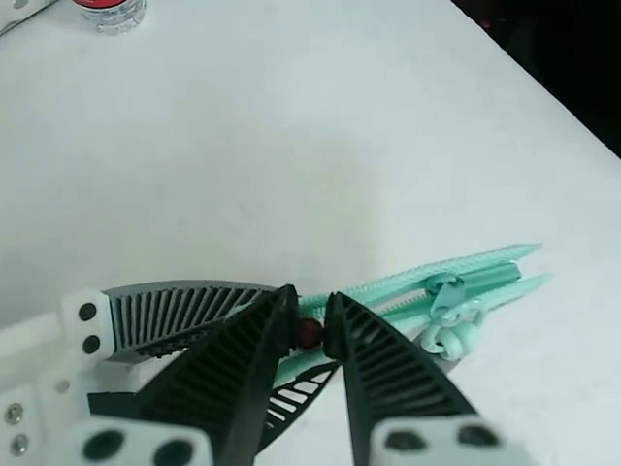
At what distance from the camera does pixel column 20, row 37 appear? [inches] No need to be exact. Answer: 15
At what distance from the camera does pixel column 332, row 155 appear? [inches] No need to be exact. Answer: 15
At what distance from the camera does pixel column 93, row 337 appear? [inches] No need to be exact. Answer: 6
